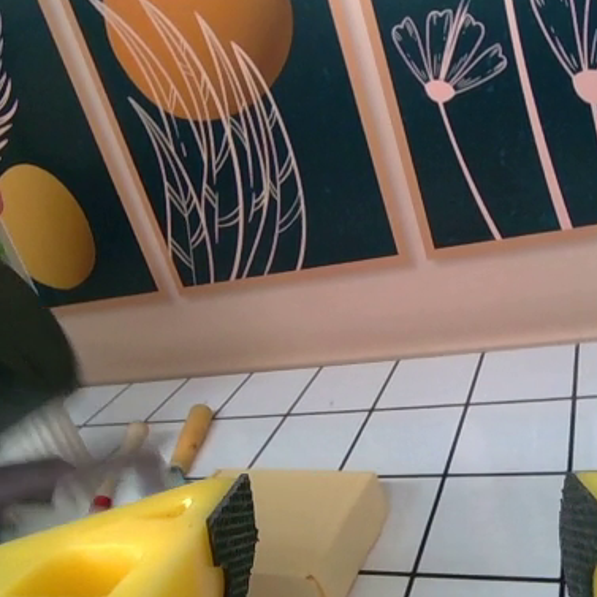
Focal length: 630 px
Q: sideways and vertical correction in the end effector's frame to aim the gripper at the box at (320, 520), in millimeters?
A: left by 53 mm, then down by 273 mm
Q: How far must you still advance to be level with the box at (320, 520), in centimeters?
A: 24.6 cm
